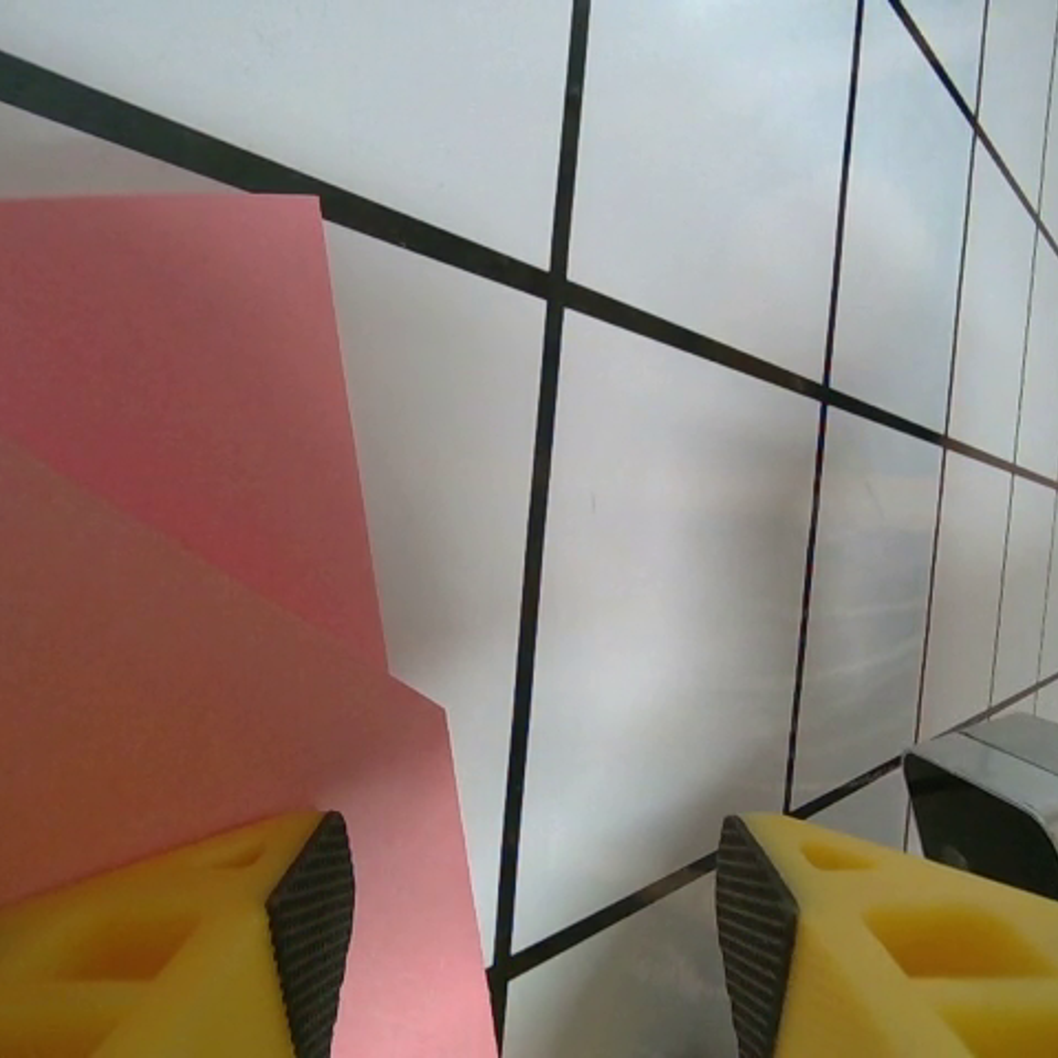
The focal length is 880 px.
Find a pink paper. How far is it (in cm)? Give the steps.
Location: (144, 340)
Edges: (76, 479), (246, 197)
Size in pixels = √((246 - 76)² + (479 - 197)²) = 329 px
Real size ≈ 3.3 cm
Depth = focal length · real size / size in pixels = 880 · 3.3 / 329 = 8.8 cm
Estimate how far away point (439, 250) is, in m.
0.108
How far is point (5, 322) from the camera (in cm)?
7.2
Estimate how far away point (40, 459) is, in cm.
7.4
